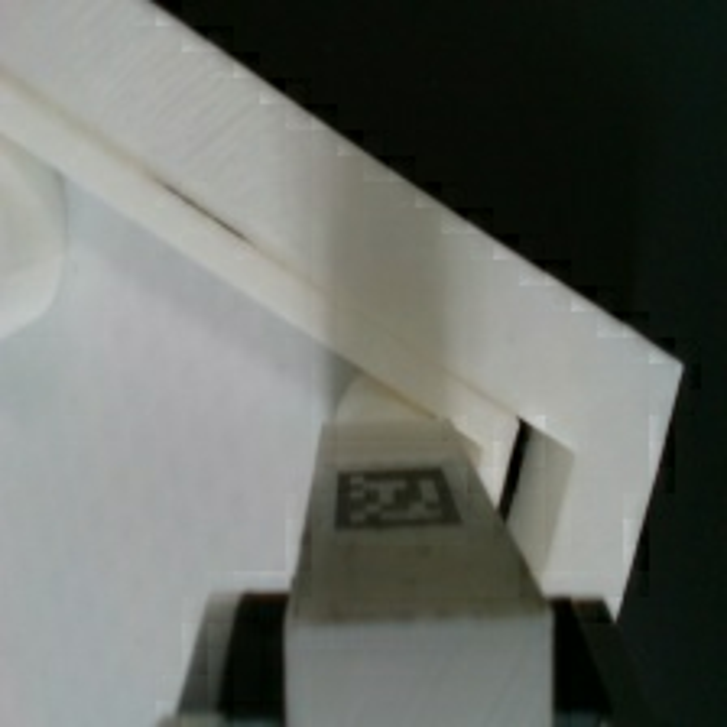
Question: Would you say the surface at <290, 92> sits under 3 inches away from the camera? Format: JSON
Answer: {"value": false}

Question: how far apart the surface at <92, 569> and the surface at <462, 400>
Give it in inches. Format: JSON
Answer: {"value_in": 4.6}

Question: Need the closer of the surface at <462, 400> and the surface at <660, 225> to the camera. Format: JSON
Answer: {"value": "surface at <462, 400>"}

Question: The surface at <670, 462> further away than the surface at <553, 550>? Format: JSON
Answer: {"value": true}

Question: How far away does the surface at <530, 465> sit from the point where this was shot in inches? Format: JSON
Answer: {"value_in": 5.5}

